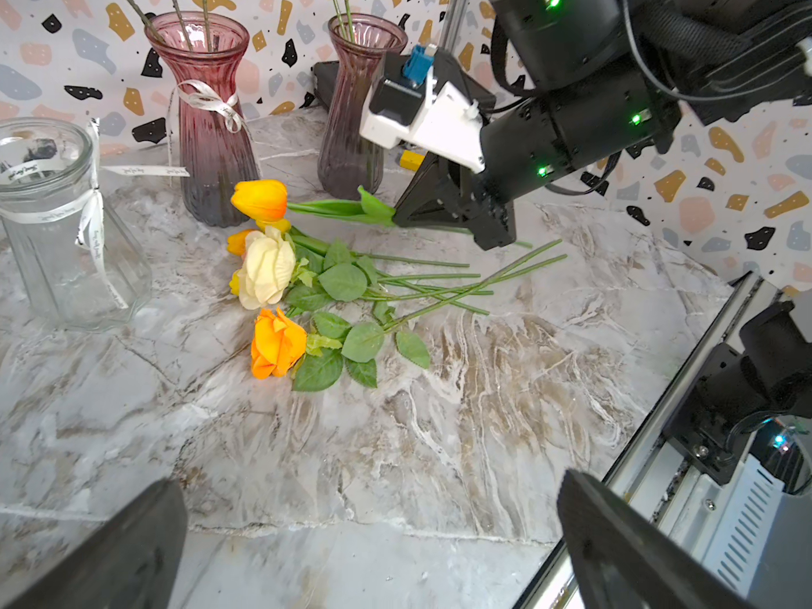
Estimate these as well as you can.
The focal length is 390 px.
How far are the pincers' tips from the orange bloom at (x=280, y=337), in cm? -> I'd put it at 31.5 cm.
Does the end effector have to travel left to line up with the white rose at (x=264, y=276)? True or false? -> True
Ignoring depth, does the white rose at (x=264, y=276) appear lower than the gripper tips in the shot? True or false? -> False.
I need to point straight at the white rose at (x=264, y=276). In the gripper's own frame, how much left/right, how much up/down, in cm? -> Go 11.0 cm left and 9.5 cm down.
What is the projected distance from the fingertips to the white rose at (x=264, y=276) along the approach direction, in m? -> I'd say 0.296 m.
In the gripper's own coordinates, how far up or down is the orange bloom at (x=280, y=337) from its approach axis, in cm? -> It's 14.3 cm down.
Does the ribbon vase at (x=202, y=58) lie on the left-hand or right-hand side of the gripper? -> For the ribbon vase at (x=202, y=58), it's left.
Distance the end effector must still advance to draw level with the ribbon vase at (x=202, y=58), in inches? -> Approximately 13.8 in.
